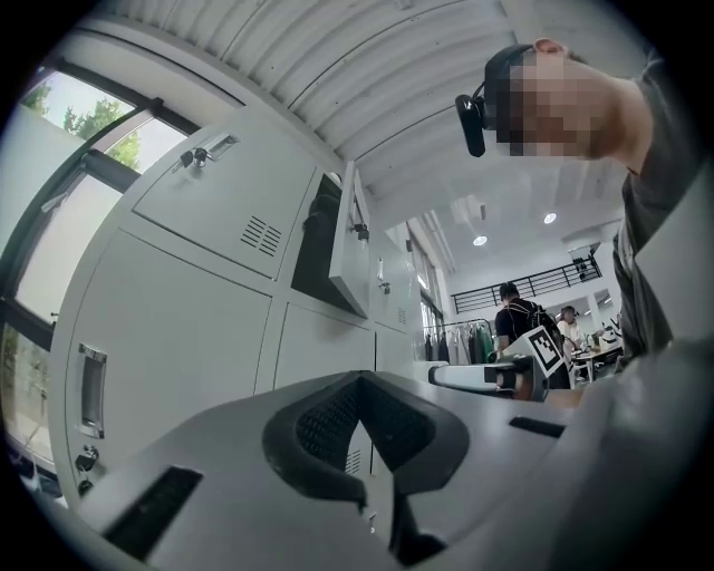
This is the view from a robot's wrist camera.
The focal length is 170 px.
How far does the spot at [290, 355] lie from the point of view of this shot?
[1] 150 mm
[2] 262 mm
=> 2
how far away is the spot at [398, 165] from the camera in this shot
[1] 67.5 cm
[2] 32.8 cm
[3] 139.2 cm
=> 3
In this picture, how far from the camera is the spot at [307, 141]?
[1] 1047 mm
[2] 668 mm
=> 1
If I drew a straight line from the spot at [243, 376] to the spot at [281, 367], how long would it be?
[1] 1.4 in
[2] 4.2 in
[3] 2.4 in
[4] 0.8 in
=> 3
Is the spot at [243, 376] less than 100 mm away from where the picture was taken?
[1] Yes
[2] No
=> 2
